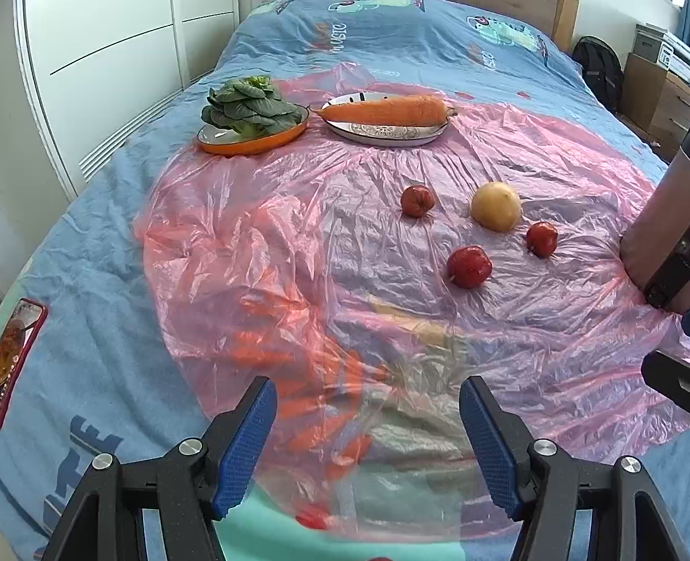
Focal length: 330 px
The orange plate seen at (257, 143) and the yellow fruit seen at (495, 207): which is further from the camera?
orange plate

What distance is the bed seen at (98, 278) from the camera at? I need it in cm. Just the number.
26.8

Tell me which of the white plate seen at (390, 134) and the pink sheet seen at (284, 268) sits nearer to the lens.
pink sheet

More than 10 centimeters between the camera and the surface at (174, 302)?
yes

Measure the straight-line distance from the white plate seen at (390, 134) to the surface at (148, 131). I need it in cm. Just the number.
46.9

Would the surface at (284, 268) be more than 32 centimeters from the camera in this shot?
no

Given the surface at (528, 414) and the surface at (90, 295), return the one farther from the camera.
surface at (90, 295)

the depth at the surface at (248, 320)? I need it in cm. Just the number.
22.0

